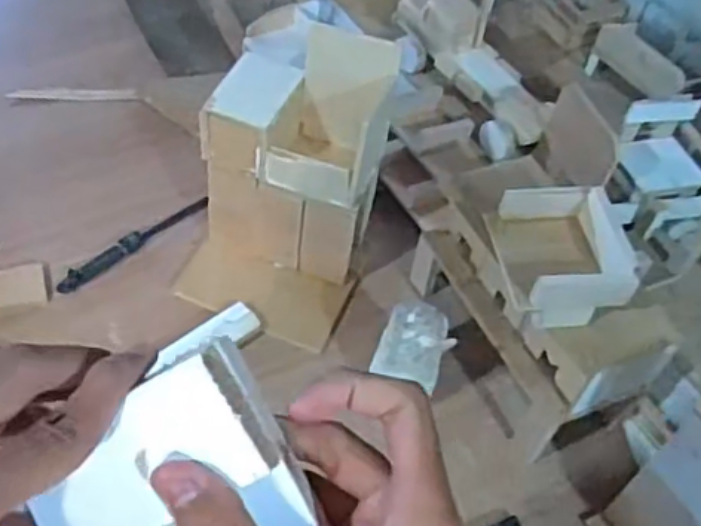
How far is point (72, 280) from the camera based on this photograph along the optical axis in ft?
2.960

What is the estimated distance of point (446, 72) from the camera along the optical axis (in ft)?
3.367

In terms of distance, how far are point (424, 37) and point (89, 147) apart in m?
0.436

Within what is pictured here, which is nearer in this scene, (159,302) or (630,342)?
(630,342)

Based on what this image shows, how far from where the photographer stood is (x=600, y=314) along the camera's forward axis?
2.408 feet

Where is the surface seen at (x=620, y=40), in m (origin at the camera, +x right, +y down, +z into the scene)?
(0.360, -0.299, 1.171)

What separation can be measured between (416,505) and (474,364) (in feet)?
2.063

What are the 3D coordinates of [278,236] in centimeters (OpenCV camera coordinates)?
(-7.9, -2.8, 91.2)

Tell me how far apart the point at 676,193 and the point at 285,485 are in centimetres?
76.8

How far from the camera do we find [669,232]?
3.131 feet

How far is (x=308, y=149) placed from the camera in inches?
35.59

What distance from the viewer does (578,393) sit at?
30.05 inches

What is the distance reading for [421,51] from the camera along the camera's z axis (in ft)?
3.454

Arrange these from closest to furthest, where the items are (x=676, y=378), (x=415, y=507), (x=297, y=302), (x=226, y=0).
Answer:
(x=415, y=507) < (x=676, y=378) < (x=297, y=302) < (x=226, y=0)

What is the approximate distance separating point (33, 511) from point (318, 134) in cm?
66.4

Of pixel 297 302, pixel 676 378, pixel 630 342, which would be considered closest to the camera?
pixel 630 342

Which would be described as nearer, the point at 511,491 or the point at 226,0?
the point at 511,491

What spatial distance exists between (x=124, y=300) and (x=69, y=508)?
644 millimetres

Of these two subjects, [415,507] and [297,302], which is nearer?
[415,507]

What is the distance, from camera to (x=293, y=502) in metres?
0.290

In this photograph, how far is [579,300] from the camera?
28.42 inches

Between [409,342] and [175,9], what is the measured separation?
65.2 centimetres

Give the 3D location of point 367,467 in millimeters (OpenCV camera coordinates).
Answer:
(6, 73, 302)
